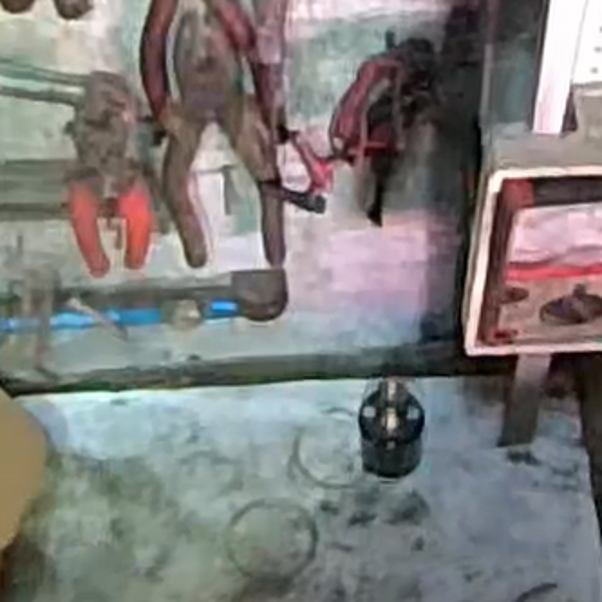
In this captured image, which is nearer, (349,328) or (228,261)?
(228,261)

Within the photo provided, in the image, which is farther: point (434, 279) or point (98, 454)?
point (98, 454)

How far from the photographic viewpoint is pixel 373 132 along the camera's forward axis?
74.8 centimetres

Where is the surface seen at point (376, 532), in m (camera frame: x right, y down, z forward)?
(0.059, 0.180, 0.992)

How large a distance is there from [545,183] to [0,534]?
46.7cm

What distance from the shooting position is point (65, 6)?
707mm

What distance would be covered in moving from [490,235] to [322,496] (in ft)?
1.219

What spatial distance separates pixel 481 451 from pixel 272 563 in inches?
7.56

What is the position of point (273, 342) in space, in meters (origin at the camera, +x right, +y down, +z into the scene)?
(-0.021, 0.033, 1.020)

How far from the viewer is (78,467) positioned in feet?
3.391

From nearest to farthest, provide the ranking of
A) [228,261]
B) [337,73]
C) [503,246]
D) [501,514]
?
[503,246]
[337,73]
[228,261]
[501,514]

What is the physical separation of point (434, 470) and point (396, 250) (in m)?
0.200

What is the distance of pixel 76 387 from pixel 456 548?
325 mm

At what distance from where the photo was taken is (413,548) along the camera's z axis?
3.230 feet

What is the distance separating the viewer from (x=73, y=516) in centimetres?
101.3

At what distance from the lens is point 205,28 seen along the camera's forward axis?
716mm

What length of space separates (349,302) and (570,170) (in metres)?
0.335

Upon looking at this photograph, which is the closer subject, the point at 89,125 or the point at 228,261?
the point at 89,125

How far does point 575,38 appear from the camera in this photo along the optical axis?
0.770 meters

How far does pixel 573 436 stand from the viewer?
3.326 feet

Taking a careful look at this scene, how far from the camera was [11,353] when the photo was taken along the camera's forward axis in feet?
3.250

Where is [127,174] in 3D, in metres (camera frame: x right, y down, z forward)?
(-0.098, -0.071, 0.754)

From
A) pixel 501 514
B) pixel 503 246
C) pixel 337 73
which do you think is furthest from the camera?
pixel 501 514
